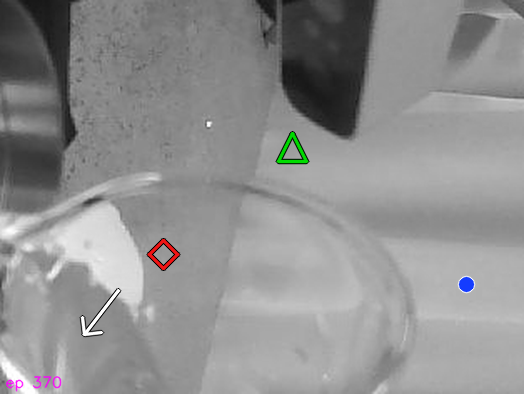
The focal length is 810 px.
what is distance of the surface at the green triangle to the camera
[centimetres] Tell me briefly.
Around 84.3 cm.
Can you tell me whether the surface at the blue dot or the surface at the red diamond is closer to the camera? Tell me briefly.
I'd say the surface at the red diamond.
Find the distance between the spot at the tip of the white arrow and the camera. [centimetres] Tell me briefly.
Close to 10.5 cm.
